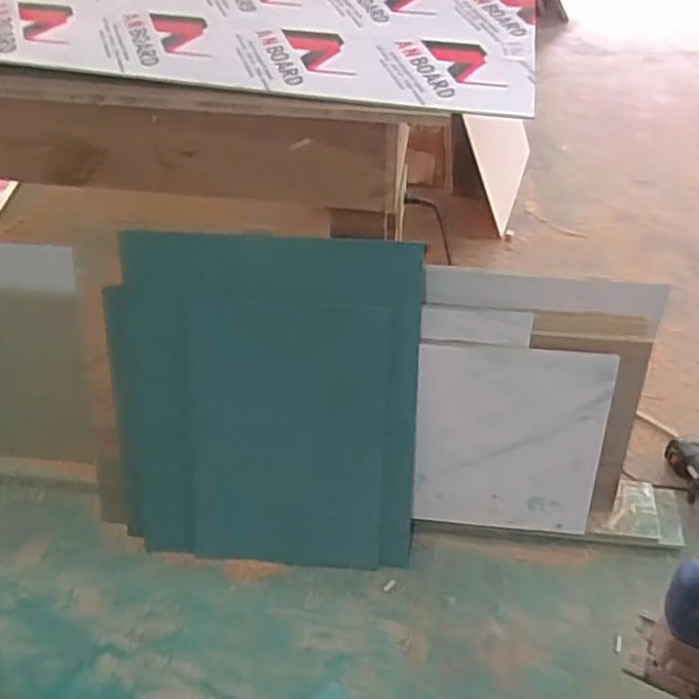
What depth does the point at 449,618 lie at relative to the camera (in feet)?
4.271

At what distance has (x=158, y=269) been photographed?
1.220 metres

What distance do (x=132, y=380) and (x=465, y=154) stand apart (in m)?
1.111

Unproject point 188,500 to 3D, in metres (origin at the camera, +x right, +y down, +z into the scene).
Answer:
(-0.323, 0.302, 1.364)

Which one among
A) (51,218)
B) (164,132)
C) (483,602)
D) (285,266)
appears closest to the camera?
(164,132)

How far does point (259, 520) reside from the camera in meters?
1.377

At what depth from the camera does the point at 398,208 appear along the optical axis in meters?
1.148

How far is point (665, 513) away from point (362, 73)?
3.463ft

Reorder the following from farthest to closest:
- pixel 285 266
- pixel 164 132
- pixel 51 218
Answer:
1. pixel 51 218
2. pixel 285 266
3. pixel 164 132

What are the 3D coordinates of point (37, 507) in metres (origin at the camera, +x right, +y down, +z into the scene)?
(-0.664, 0.336, 1.447)

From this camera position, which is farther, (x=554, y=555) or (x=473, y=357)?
(x=554, y=555)

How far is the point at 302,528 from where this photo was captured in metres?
1.375

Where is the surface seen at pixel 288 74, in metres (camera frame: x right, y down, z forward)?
(-0.093, -0.419, 1.035)

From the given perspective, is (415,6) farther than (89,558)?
No

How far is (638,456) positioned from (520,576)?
1.305ft

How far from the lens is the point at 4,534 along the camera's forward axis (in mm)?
1406

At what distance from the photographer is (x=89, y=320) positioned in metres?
1.269

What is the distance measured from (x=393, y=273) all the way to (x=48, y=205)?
1302 mm

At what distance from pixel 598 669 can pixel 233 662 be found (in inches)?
26.86

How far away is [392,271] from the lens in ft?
3.898

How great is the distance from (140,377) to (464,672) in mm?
818

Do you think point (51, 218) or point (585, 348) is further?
point (51, 218)

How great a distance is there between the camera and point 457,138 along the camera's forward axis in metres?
1.820
